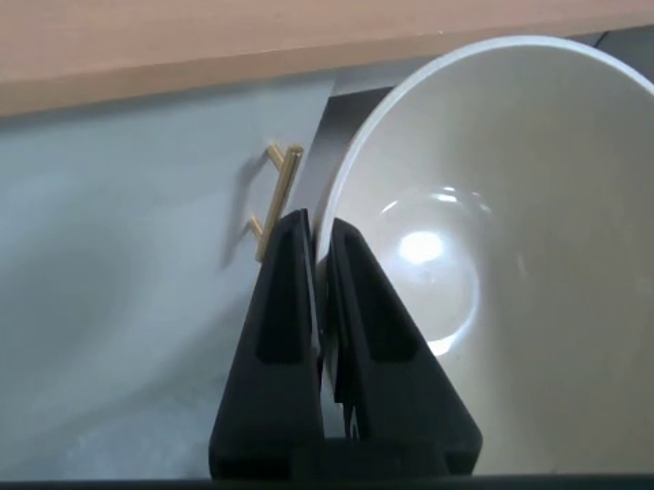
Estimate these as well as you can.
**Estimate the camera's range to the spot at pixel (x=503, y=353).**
About 179 mm.

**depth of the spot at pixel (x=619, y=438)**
Around 148 mm.

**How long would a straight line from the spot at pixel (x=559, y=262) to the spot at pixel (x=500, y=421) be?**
Around 63 mm, point to point.

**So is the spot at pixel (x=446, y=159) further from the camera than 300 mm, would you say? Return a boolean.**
False

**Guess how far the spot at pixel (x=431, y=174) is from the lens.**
It's about 163 mm away.

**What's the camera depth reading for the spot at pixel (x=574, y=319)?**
About 172 mm.

